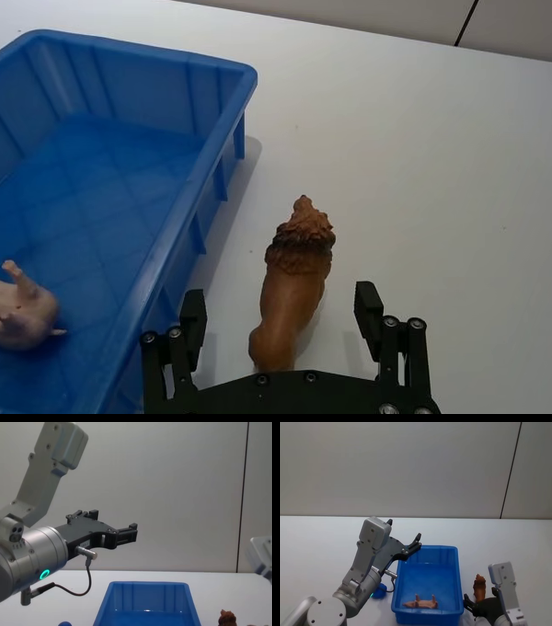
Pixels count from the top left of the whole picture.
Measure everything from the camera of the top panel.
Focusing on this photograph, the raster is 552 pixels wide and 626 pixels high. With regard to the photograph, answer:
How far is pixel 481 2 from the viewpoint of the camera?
40.7 centimetres

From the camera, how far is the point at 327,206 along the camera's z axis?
0.280 m

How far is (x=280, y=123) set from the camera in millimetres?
334

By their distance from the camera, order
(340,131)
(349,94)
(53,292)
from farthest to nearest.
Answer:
1. (349,94)
2. (340,131)
3. (53,292)

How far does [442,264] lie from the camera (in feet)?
0.837

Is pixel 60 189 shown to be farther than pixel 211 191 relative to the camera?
Yes

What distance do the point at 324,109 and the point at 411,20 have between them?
0.647 ft

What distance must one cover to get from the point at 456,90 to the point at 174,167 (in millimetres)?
301

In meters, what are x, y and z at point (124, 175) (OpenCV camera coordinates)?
(-0.118, -0.025, 0.277)

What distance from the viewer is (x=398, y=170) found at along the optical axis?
0.308 meters

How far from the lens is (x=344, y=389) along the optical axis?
0.109 meters

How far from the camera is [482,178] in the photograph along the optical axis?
0.308m

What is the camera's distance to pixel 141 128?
0.307 m

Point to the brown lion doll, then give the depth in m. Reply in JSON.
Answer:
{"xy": [295, 287], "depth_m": 0.172}

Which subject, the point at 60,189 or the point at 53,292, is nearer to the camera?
the point at 53,292

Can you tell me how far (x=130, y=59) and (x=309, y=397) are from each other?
0.256 m

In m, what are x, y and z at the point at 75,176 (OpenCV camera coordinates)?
(-0.153, -0.024, 0.272)

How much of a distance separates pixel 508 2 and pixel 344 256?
1.206 feet
